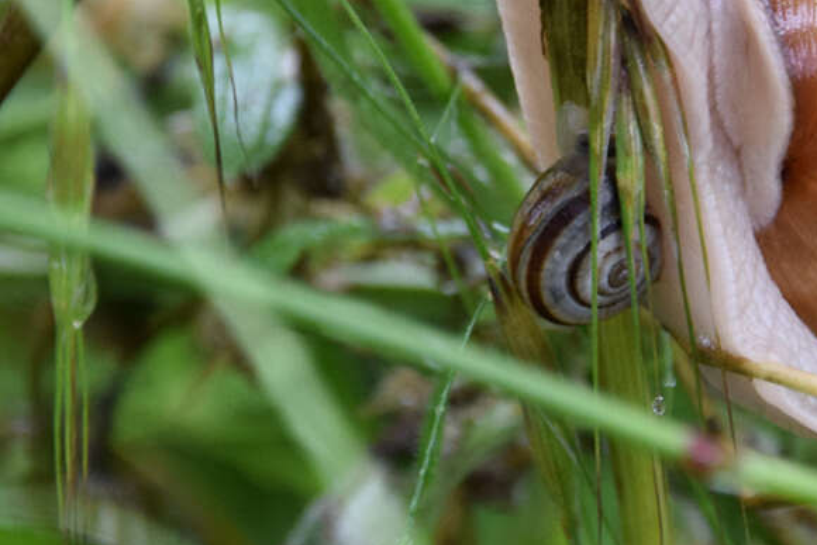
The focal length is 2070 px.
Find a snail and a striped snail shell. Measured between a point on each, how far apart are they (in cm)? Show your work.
Snail: at (776, 68), depth: about 17.8 cm
Striped snail shell: at (571, 248), depth: about 16.4 cm
Difference across the image: about 2.2 cm
Depth difference = 17.8 - 16.4 = 1.4 cm
Distance = sqrt(difference across the image^2 + depth difference^2) = sqrt(2.2^2 + 1.4^2) = 2.6 cm
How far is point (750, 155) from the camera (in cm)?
18.4
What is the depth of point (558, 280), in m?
0.165
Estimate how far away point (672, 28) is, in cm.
16.9
